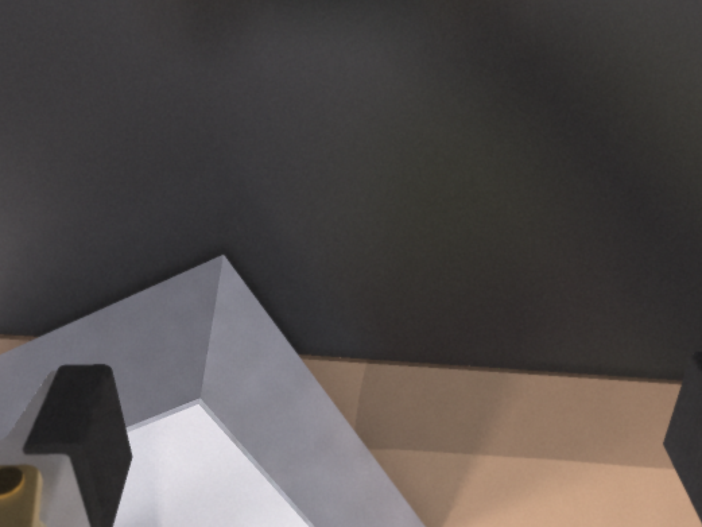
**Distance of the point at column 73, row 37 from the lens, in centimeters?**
17.7

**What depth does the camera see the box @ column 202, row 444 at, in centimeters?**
17.5

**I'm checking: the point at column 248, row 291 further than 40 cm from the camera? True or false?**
False

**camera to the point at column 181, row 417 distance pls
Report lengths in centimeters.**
16.9

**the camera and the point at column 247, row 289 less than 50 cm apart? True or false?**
True

